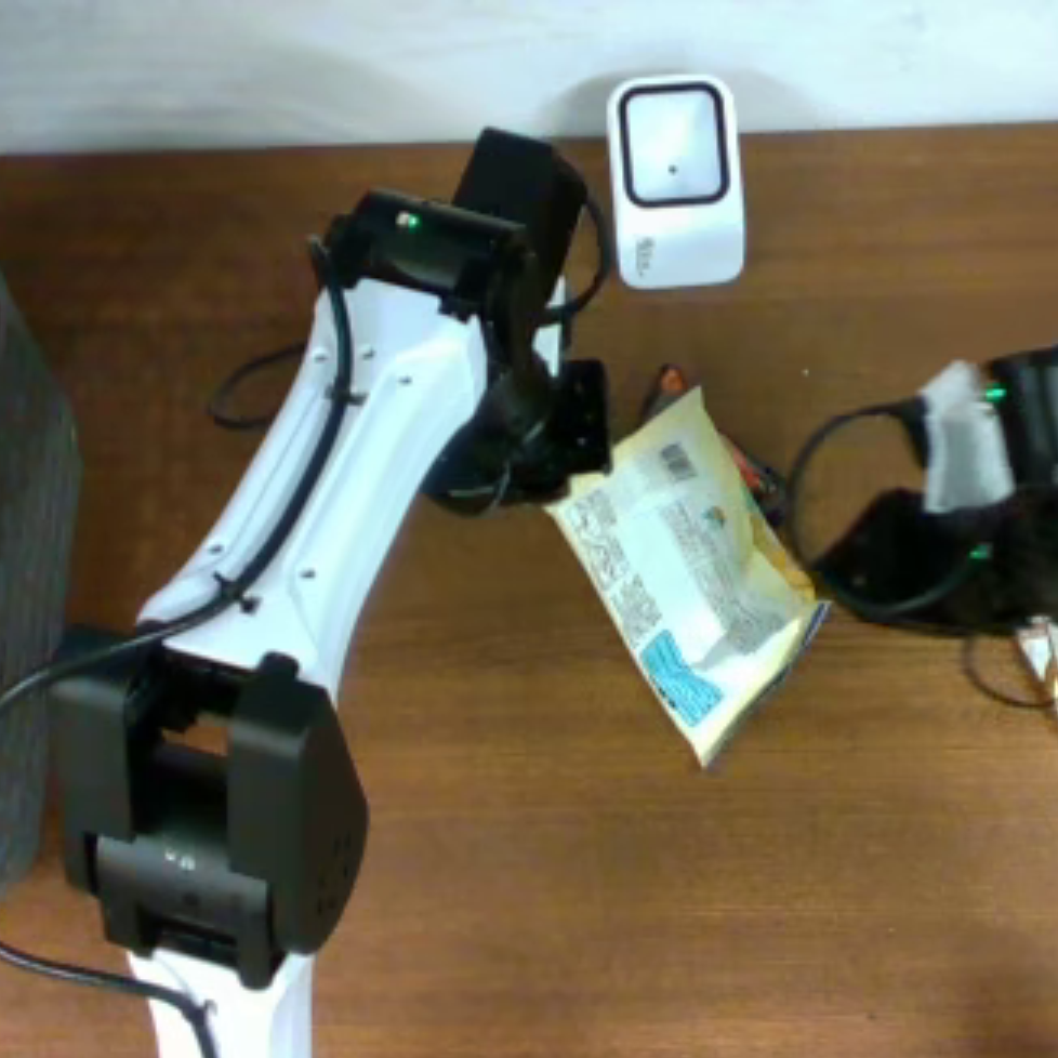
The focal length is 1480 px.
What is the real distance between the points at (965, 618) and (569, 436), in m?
0.223
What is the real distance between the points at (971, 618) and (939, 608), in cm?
1.7
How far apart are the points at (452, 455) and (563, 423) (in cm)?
6.1
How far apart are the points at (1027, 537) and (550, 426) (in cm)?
24.3
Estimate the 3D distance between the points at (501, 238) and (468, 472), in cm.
19.1
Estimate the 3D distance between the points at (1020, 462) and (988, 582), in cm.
6.5
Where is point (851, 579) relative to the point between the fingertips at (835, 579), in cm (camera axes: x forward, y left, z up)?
0.2, -0.9, 0.0
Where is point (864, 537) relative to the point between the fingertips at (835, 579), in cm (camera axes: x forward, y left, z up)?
-5.0, -1.0, 2.2
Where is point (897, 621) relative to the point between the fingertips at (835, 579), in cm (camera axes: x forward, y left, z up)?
-9.6, -2.0, -2.1
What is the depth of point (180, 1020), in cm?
57.5
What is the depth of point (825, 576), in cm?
81.6
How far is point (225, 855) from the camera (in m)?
0.520
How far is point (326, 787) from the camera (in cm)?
50.7
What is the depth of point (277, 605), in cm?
50.7
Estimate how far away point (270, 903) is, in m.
0.518
